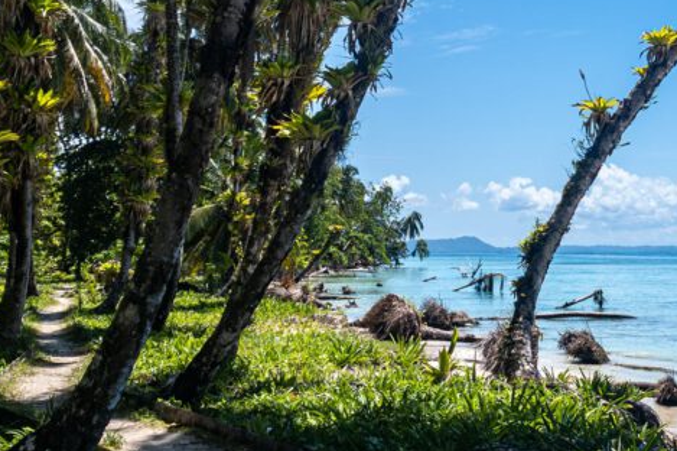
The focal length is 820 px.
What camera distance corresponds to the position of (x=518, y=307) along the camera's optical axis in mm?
11385

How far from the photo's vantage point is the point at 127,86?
2666cm

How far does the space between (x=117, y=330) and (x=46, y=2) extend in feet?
23.7

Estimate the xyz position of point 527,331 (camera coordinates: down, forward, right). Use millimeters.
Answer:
(1499, 11506, 2674)

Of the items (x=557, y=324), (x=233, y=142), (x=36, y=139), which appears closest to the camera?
(x=36, y=139)

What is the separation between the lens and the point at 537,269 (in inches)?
442

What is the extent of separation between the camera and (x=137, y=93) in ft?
65.7

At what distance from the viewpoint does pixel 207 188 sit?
24.8 m

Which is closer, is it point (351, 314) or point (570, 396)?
point (570, 396)

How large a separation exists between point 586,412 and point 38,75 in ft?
28.6

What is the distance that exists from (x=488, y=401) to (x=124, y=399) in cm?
432

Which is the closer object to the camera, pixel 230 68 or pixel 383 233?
pixel 230 68

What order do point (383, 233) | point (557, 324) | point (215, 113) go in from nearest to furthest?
point (215, 113)
point (557, 324)
point (383, 233)

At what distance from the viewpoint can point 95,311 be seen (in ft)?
73.7

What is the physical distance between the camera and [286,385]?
10.7 metres

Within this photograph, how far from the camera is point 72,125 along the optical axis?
23741mm

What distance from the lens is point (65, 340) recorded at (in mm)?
17455

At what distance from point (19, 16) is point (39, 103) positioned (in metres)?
2.41

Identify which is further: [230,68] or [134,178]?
[134,178]

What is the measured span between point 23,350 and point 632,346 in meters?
16.8

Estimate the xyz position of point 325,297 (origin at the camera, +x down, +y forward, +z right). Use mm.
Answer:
(3410, 41579, -443)

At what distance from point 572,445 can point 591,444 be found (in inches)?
6.0

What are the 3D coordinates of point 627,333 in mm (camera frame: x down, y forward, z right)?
(3819, 27976, 10088)
